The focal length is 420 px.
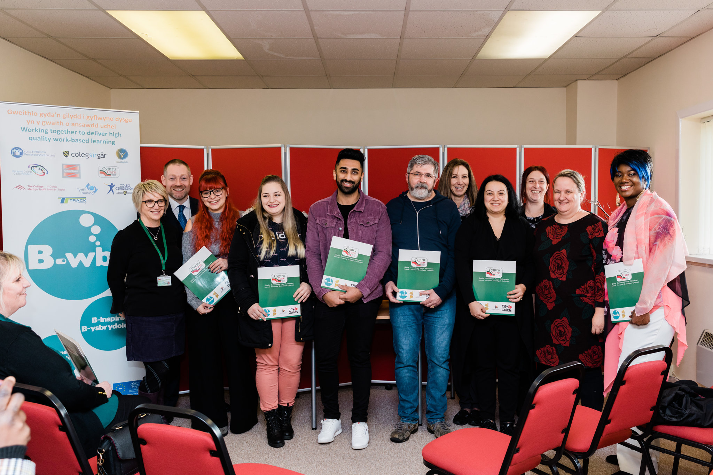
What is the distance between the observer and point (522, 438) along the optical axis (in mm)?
1460

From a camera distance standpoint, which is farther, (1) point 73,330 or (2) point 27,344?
(1) point 73,330

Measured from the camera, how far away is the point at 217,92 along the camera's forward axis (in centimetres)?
590

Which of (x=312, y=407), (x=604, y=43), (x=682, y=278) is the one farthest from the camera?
(x=604, y=43)

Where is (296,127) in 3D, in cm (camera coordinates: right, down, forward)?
(-85, -155, 595)

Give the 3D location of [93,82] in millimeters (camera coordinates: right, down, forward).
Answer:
(-3447, -2023, 5504)

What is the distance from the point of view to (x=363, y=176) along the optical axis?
4125 millimetres

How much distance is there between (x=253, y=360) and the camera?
12.2ft

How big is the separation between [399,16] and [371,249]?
224 cm

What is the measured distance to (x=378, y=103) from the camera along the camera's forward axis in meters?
5.93

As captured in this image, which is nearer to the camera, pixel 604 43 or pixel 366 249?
pixel 366 249

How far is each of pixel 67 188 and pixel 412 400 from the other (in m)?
3.11

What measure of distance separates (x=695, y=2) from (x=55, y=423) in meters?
4.91

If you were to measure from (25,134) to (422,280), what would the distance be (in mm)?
3183

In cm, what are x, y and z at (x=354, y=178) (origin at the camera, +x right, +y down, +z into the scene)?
(-2, -39, 281)

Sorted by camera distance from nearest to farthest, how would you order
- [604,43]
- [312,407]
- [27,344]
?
[27,344]
[312,407]
[604,43]

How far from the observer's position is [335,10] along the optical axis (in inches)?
140

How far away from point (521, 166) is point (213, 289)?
3.24 meters

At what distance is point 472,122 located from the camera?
595cm

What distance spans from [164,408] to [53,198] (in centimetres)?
287

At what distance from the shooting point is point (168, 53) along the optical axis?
459 centimetres

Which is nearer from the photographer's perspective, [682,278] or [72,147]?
[682,278]

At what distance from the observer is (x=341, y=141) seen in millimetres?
6008
